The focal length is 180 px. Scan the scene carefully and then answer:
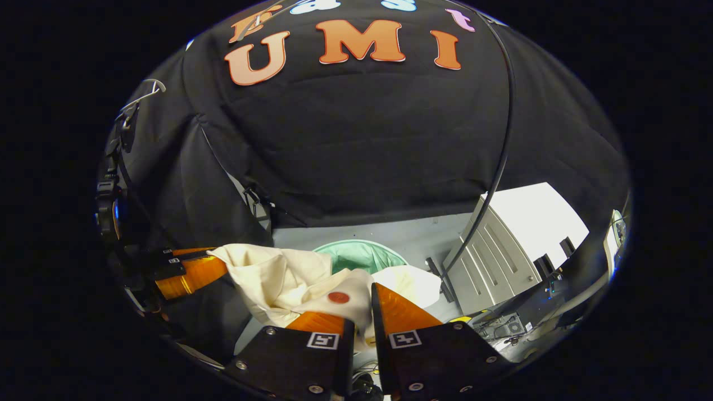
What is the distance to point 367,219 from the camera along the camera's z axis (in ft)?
4.009

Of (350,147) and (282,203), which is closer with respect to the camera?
(350,147)

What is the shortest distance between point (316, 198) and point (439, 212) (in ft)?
2.932

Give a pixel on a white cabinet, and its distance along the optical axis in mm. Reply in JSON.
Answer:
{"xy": [503, 240], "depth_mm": 447}

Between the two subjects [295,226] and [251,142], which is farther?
[295,226]

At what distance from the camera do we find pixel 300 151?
83.9 cm

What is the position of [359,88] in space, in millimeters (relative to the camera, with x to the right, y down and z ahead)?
(11, -549, 638)

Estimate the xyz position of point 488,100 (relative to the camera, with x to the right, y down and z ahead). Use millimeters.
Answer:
(743, -652, 656)

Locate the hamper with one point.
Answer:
(359,255)

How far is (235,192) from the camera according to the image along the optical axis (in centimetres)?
87.9

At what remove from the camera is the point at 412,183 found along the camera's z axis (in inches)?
41.57

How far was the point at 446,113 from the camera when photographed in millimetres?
732

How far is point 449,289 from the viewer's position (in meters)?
0.872

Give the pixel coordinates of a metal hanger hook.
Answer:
(159, 85)

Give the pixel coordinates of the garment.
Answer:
(284, 279)

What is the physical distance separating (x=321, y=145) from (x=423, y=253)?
0.955 meters

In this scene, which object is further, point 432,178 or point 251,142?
point 432,178

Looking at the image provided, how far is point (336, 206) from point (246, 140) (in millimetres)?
709

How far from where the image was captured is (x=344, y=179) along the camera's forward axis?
3.249 ft

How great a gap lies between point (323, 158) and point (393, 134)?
373 millimetres

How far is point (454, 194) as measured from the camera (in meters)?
1.153
